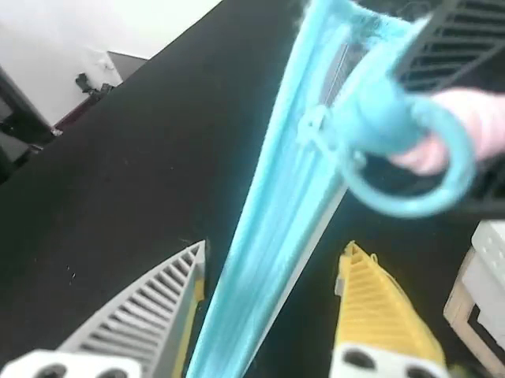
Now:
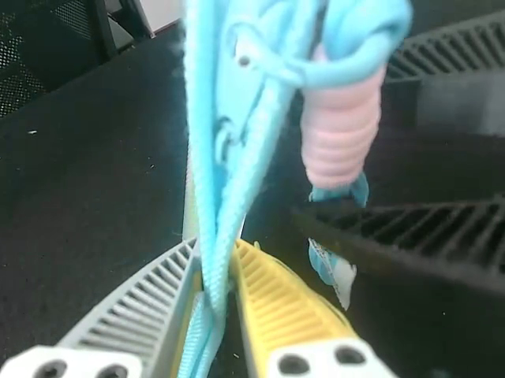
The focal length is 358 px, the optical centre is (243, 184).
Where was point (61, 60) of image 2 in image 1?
out of view
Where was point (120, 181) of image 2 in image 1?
[74, 314]
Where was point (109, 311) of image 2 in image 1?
on the gripper
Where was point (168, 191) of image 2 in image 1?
hidden
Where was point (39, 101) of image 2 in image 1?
out of view
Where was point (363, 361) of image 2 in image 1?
on the gripper
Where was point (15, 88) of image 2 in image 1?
out of view
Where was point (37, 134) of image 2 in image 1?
out of view
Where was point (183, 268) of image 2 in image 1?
on the gripper
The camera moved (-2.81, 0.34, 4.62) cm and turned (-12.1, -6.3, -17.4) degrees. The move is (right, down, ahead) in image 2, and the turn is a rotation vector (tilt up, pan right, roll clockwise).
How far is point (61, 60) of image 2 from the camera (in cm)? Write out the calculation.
In image 1: out of view, so can't triangulate
Depth by eye ~ 54.9 cm
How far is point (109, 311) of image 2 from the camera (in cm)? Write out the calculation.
In image 1: it moves with the camera, so can't triangulate
Depth by eye ~ 8.8 cm
